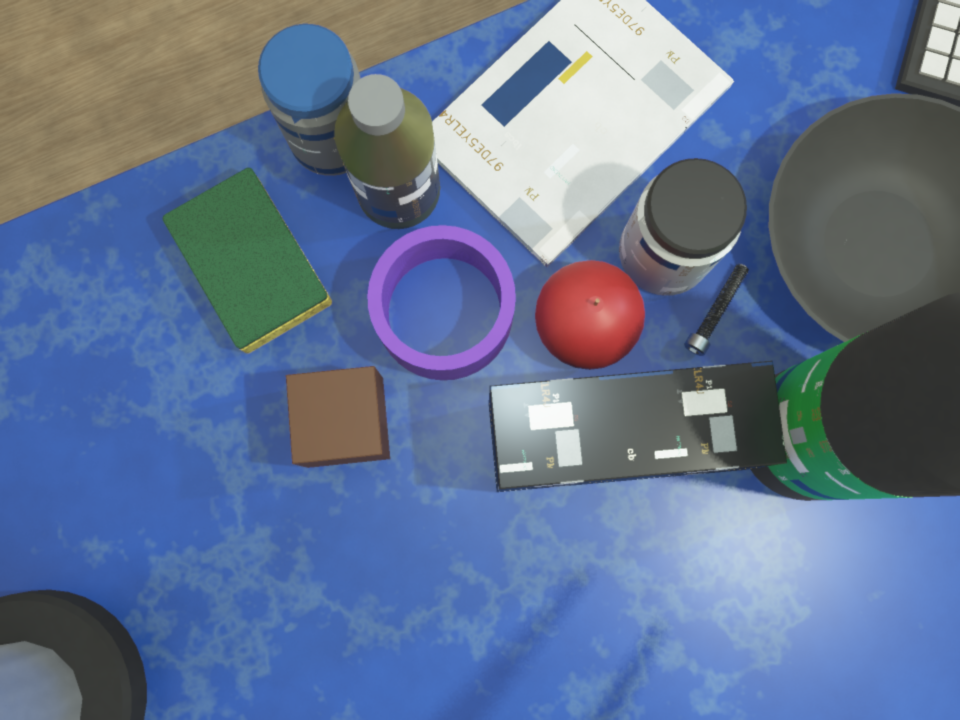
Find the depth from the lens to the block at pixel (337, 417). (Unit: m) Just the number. 0.581
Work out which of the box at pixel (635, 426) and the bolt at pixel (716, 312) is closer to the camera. box
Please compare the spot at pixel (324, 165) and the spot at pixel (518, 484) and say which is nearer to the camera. spot at pixel (518, 484)
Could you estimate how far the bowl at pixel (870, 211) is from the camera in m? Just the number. 0.654
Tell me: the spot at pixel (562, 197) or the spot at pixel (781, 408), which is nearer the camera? spot at pixel (781, 408)
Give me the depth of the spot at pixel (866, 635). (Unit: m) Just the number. 0.613
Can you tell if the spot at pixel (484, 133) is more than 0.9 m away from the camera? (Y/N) N
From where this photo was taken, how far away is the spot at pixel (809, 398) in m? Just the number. 0.498
